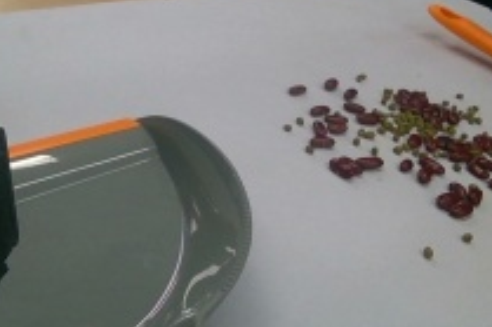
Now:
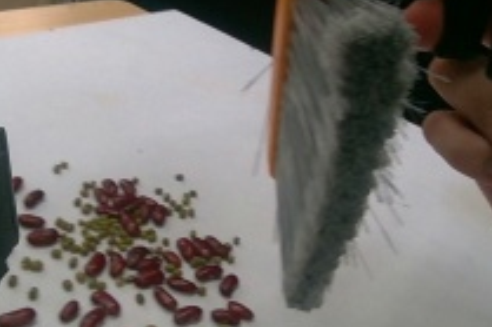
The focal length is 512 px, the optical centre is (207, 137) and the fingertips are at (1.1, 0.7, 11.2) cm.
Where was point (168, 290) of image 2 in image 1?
[477, 166]
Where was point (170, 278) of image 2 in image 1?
[477, 159]
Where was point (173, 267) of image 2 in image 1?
[476, 152]
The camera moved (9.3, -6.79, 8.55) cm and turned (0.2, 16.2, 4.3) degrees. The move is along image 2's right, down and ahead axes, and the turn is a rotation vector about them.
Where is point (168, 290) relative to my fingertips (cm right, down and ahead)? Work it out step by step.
Match in image 1: (477, 166)
Lens distortion: small
Without the rotation = (477, 166) rotated by (-0.2, -16.2, -4.3) degrees = (314, 152)
Parallax in x = 314 − 168 = 146 px
Pixels from centre = 314 − 207 = 107 px
Depth = (focal length × move right − pixels from centre × move ahead) ÷ parallax = (512 × 9.3 − 107 × 8.55) ÷ 146 = (4761.6 − 914.85) ÷ 146 = 3846.75 ÷ 146 = 26.3 cm
Right of the camera = (x − centre x) × depth ÷ focal length = (168 − 207) × 26.3 ÷ 512 = -2.0 cm
Down from the camera = (y − centre y) × depth ÷ focal length = (290 − 137) × 26.3 ÷ 512 = 7.9 cm
Offset = (right, down, depth) − fingertips = (-2.0, 7.9, 26.3) − (1.1, 0.7, 11.2) = (-3.1, 7.2, 15.1) cm
Is that point where the fingertips would close? no
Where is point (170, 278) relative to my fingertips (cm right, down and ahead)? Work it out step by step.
Match in image 1: (477, 159)
Lens distortion: small
Without the rotation = (477, 159) rotated by (-0.2, -16.2, -4.3) degrees = (313, 145)
Parallax in x = 313 − 170 = 143 px
Pixels from centre = 313 − 207 = 106 px
Depth = (focal length × move right − pixels from centre × move ahead) ÷ parallax = (512 × 9.3 − 106 × 8.55) ÷ 143 = (4761.6 − 906.3) ÷ 143 = 3855.3 ÷ 143 = 27.0 cm
Right of the camera = (x − centre x) × depth ÷ focal length = (170 − 207) × 27.0 ÷ 512 = -2.0 cm
Down from the camera = (y − centre y) × depth ÷ focal length = (278 − 137) × 27.0 ÷ 512 = 7.4 cm
Offset = (right, down, depth) − fingertips = (-2.0, 7.4, 27.0) − (1.1, 0.7, 11.2) = (-3.1, 6.7, 15.8) cm
Is that point where the fingertips would close? no
